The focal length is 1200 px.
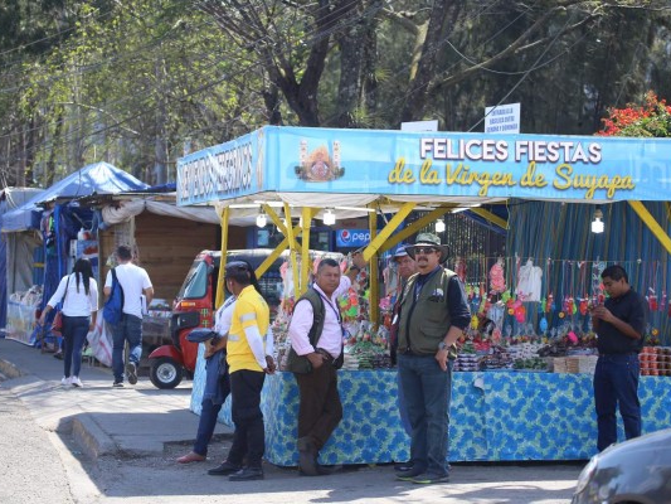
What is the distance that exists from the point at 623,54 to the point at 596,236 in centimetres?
1547

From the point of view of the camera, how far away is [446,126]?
29.8m

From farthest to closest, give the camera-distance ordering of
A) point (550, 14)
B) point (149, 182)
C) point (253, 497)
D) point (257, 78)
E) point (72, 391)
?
1. point (149, 182)
2. point (257, 78)
3. point (550, 14)
4. point (72, 391)
5. point (253, 497)

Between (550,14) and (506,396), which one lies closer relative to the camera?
(506,396)

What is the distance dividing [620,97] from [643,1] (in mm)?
2145

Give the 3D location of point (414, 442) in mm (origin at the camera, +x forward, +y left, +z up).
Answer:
(9623, -636, -1529)

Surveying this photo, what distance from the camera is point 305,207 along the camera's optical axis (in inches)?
414

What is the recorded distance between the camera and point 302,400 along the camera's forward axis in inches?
387

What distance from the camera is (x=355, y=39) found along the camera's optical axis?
21.7m

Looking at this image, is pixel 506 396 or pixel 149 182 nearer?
pixel 506 396

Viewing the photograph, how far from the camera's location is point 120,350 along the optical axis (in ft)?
52.6

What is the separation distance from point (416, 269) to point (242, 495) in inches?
102

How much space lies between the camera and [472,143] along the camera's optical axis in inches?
399

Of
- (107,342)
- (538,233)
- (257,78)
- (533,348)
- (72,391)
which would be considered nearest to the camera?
(533,348)

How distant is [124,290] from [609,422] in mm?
7664

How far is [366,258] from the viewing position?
1070 cm

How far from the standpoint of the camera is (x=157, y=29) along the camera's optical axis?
26.5 m

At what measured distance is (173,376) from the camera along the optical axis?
16.5 m

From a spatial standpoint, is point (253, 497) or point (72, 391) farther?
point (72, 391)

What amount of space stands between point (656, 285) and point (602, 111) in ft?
54.6

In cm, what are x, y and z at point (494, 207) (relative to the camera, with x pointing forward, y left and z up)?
(1373, -181, 51)

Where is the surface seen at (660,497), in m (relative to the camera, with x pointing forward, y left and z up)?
(5.57, -1.51, -1.14)

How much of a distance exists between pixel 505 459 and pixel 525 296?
1677mm
